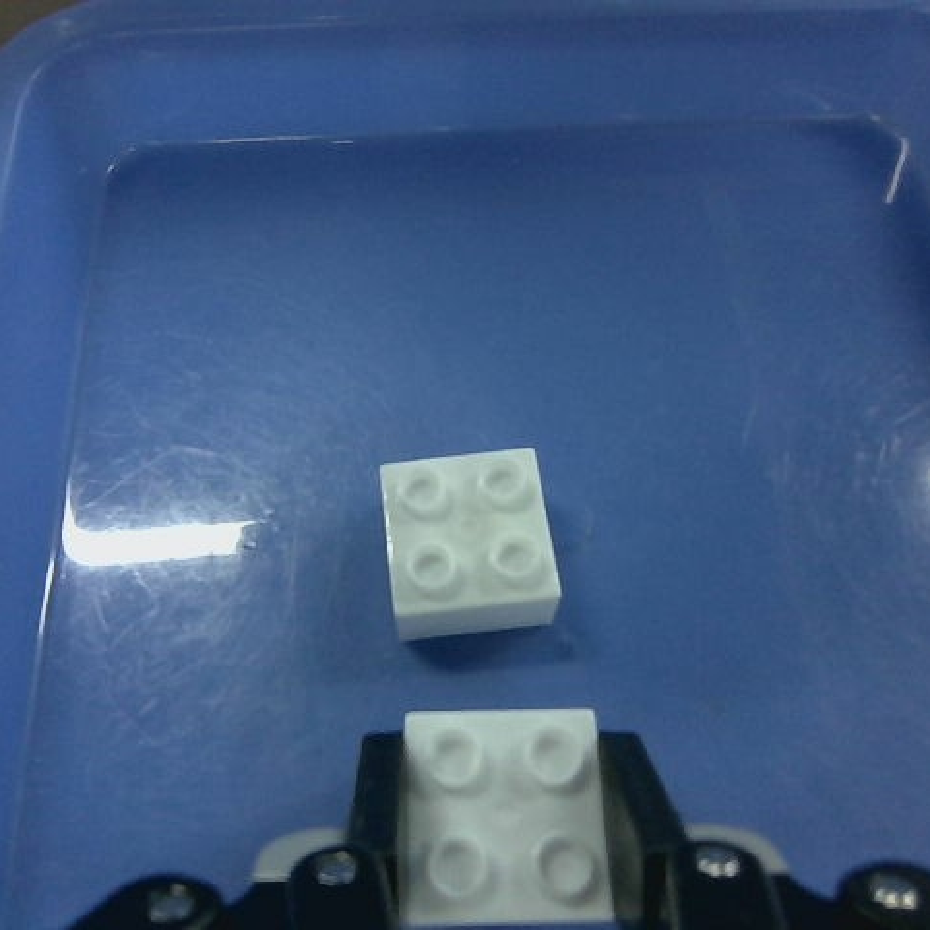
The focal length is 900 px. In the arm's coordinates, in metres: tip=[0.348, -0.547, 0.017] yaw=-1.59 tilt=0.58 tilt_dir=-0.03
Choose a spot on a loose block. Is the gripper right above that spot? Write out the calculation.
Loose block: pixel (469, 545)
Where the gripper would land: (502, 795)
Offset right in the picture ≈ -0.005 m
Offset up in the picture ≈ 0.044 m
Picture right, in the arm's axes = (cos(yaw), sin(yaw)) = (cos(-1.59), sin(-1.59)) = (-0.019, -1.000)
Picture up, in the arm's axes = (-sin(yaw), cos(yaw)) = (1.000, -0.019)
Move = offset right × picture right + offset up × picture up = -0.005 × (-0.019, -1.000) + 0.044 × (1.000, -0.019) = (0.044, 0.004) m
Goal = tip + move = (0.348, -0.547) + (0.044, 0.004) = (0.392, -0.543) m
Distance to move = √(0.044² + 0.004²) = 0.044 m
Lined up (within 0.02 m)? 0.044 ≥ 0.02, so no
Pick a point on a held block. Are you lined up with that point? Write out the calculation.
Held block: pixel (506, 816)
Where the gripper would land: (502, 795)
Offset right in the picture ≈ 0.000 m
Offset up in the picture ≈ -0.005 m
Picture right, in the arm's axes = (cos(yaw), sin(yaw)) = (cos(-1.59), sin(-1.59)) = (-0.019, -1.000)
Picture up, in the arm's axes = (-sin(yaw), cos(yaw)) = (1.000, -0.019)
Move = offset right × picture right + offset up × picture up = 0.000 × (-0.019, -1.000) + (-0.005) × (1.000, -0.019) = (-0.005, 0.000) m
Goal = tip + move = (0.348, -0.547) + (-0.005, 0.000) = (0.343, -0.547) m
Distance to move = √((-0.005)² + 0.000²) = 0.005 m
Lined up (within 0.02 m)? 0.005 < 0.02, so yes
